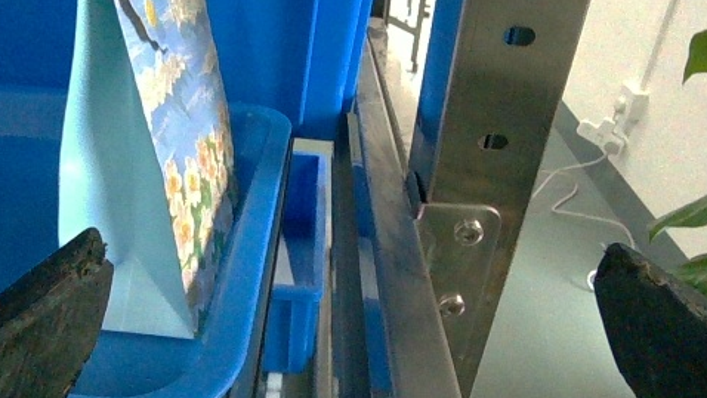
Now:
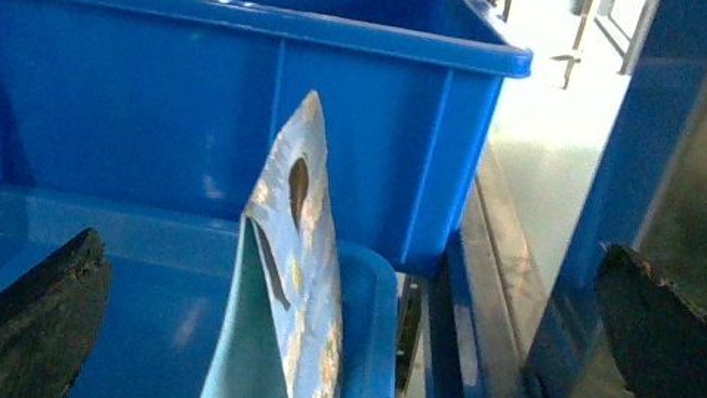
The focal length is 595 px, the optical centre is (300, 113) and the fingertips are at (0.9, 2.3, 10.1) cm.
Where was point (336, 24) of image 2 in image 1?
out of view
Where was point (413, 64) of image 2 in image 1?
out of view
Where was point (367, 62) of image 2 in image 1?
out of view
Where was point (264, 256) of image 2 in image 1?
out of view
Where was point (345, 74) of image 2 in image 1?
out of view
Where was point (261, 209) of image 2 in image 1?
out of view
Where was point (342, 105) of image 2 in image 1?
out of view
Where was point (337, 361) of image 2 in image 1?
[226, 175]
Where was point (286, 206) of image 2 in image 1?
out of view
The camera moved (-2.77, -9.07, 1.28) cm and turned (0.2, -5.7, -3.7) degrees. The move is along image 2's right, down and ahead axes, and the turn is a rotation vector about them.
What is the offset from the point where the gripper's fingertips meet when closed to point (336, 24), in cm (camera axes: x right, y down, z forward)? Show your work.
Same point in image 1: out of view, so can't triangulate
Depth by eye: about 34.6 cm
Right of the camera = (x - centre x) * depth / focal length = (336 - 300) * 34.6 / 595 = 2.1 cm
Down from the camera = (y - centre y) * depth / focal length = (24 - 113) * 34.6 / 595 = -5.2 cm
From the fingertips = (right, down, depth) - fingertips = (2.1, -5.2, 34.6) - (0.9, 2.3, 10.1) = (1.2, -7.5, 24.5) cm
Would the fingertips close on that exact spot? no
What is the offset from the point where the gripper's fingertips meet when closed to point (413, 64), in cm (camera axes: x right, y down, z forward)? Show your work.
Same point in image 1: out of view, so can't triangulate
Depth by eye: about 35.2 cm
Right of the camera = (x - centre x) * depth / focal length = (413 - 300) * 35.2 / 595 = 6.7 cm
Down from the camera = (y - centre y) * depth / focal length = (64 - 113) * 35.2 / 595 = -2.9 cm
From the fingertips = (right, down, depth) - fingertips = (6.7, -2.9, 35.2) - (0.9, 2.3, 10.1) = (5.8, -5.2, 25.1) cm
Would the fingertips close on that exact spot? no
